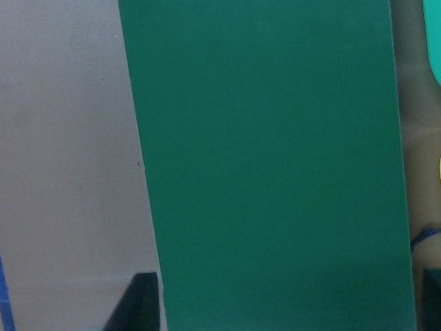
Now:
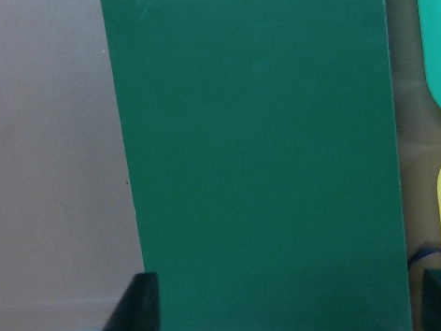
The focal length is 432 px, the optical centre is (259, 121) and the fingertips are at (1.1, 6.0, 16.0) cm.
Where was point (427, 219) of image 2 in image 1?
[430, 201]
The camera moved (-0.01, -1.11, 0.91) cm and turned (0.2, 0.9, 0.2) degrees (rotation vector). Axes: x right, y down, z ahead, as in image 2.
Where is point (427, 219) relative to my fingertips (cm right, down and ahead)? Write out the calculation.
Match in image 1: (430, 201)
Lens distortion: small
With the camera's turn undone = (430, 201) rotated by (-0.2, -0.9, -0.2) degrees = (423, 201)
Shift in y = 201 - 219 = -18 px
Pixels from centre = 201 - 121 = 80 px
Depth = (focal length * move down - pixels from centre * move ahead) / shift = (432 * (-1.11) - 80 * 0.91) / (-18) = (-479.52 - 72.8) / (-18) = -552.32 / (-18) = 30.7 cm
Right of the camera = (x - centre x) * depth / focal length = (427 - 259) * 30.7 / 432 = 11.9 cm
Down from the camera = (y - centre y) * depth / focal length = (219 - 121) * 30.7 / 432 = 7.0 cm
From the fingertips = (right, down, depth) - fingertips = (11.9, 7.0, 30.7) - (1.1, 6.0, 16.0) = (10.8, 1.0, 14.7) cm
Is that point where the fingertips would close? no
